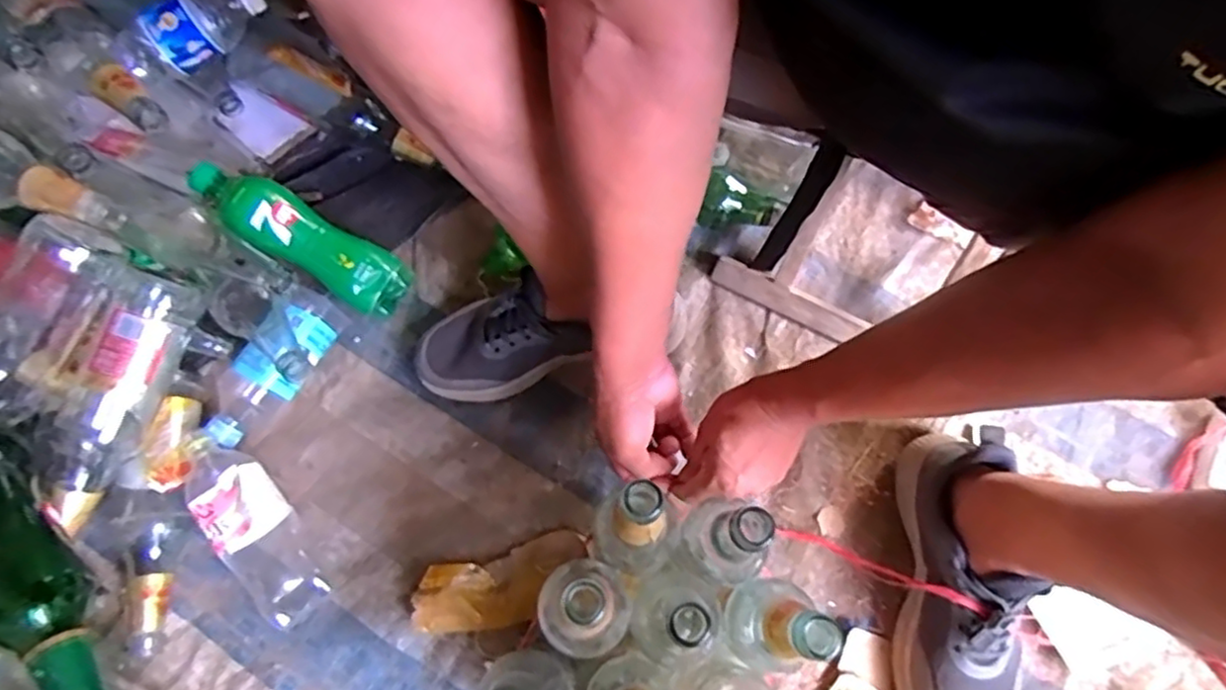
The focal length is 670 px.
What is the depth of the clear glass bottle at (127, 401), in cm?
59.2
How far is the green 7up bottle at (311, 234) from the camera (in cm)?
67.6
